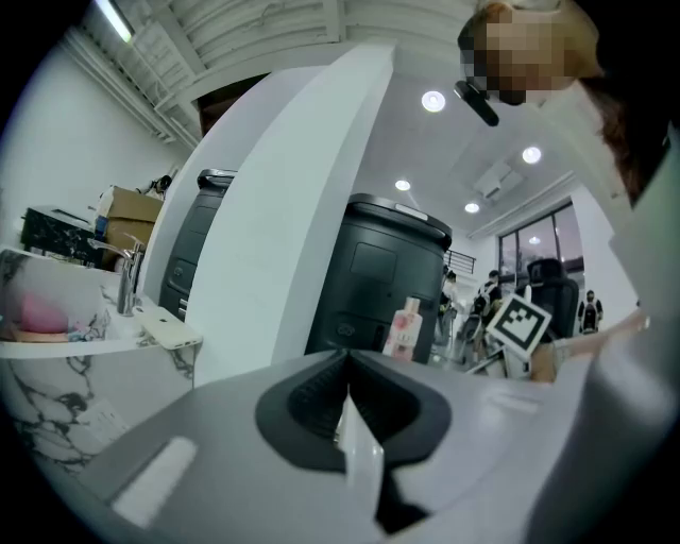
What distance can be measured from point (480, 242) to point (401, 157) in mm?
5003

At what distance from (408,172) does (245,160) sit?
681.7 cm

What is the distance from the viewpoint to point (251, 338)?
0.23 m

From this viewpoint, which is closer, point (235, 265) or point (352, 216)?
point (235, 265)

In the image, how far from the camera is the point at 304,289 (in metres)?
0.31

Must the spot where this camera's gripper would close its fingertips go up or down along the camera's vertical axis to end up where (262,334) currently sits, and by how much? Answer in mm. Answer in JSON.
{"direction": "down", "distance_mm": 49}

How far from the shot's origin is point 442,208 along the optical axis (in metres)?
6.23

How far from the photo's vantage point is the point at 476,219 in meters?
5.78

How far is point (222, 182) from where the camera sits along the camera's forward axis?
0.58 m

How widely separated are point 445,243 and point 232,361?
0.81m

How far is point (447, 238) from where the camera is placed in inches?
23.69

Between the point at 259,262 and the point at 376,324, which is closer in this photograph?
the point at 259,262

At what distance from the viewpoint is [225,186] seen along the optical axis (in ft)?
1.95

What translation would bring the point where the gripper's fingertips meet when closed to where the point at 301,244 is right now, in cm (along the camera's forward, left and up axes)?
(13.9, 7.5, 9.4)

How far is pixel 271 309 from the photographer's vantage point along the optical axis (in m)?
0.23

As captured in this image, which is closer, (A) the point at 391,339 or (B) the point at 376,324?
(A) the point at 391,339

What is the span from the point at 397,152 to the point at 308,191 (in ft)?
21.14

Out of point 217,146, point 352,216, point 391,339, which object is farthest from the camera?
point 217,146

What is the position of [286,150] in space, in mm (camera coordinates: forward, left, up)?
(284, 121, 257)

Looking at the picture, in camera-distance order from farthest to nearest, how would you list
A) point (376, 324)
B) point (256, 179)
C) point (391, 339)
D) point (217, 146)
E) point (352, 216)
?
point (217, 146)
point (352, 216)
point (376, 324)
point (391, 339)
point (256, 179)

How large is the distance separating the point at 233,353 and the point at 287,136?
460 millimetres

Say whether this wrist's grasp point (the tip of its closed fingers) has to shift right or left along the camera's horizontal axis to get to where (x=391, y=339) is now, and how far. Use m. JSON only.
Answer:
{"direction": "right", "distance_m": 0.101}

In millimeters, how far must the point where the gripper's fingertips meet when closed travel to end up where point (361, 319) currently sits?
440

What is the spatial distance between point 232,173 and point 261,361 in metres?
0.74

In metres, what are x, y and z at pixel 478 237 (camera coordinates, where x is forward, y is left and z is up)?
(5.835, -6.089, 1.482)

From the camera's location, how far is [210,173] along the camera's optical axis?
54.2cm

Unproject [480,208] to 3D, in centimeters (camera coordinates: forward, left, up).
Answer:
(521.5, -576.5, 258.6)
